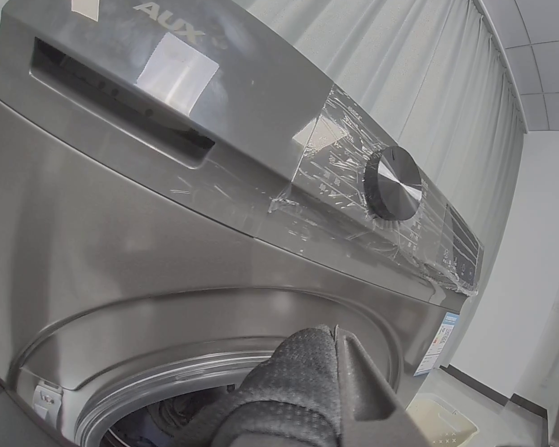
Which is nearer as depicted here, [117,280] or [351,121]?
[117,280]

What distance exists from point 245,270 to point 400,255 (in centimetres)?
13.5

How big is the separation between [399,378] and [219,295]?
283 mm

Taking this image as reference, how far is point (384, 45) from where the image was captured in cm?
75.9

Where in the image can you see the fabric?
(288, 389)

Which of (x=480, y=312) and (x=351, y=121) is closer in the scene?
(x=351, y=121)

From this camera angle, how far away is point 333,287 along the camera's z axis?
17.5cm

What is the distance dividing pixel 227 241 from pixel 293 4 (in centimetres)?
86.7

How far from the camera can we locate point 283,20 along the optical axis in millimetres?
591

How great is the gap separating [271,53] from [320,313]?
193mm

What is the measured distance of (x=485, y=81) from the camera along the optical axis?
3.750 feet

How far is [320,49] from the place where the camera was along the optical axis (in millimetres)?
669

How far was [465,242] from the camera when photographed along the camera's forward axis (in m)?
0.256

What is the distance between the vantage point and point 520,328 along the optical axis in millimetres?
1280

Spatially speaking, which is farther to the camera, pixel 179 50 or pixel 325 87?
pixel 325 87

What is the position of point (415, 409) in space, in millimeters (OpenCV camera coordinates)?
(472, 716, 648)

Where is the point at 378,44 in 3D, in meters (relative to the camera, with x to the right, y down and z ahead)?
(0.381, -0.745, 0.747)

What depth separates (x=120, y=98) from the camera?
102 mm
